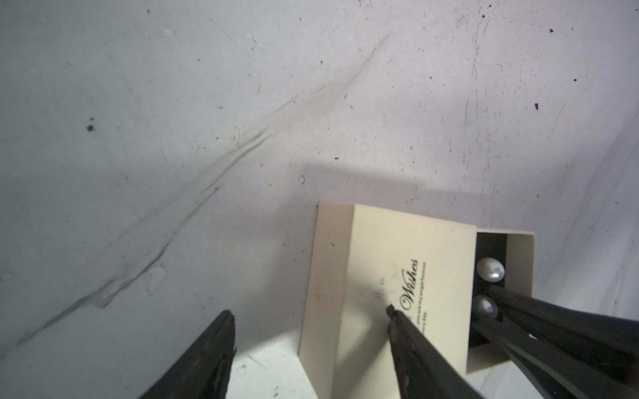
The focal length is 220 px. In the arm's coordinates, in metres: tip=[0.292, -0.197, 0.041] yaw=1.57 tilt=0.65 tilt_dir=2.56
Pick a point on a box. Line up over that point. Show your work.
Box: pixel (393, 258)
Where the gripper would land: (296, 301)
Error right in the image ≈ 0.036 m
Error up in the image ≈ 0.024 m
Image right, in the arm's axes = (cos(yaw), sin(yaw)) = (cos(1.57), sin(1.57)) = (0.001, 1.000)
Image up, in the arm's axes = (-sin(yaw), cos(yaw)) = (-1.000, 0.001)
Move = error right * image right + error up * image up = 0.036 * (0.001, 1.000) + 0.024 * (-1.000, 0.001) = (-0.024, 0.036) m
New position = tip + move = (0.292, -0.197) + (-0.024, 0.036) = (0.268, -0.161) m
Distance to move = sqrt((-0.024)^2 + 0.036^2) = 0.043 m
Lined up before the move (within 0.02 m)? 0.043 >= 0.02, so no
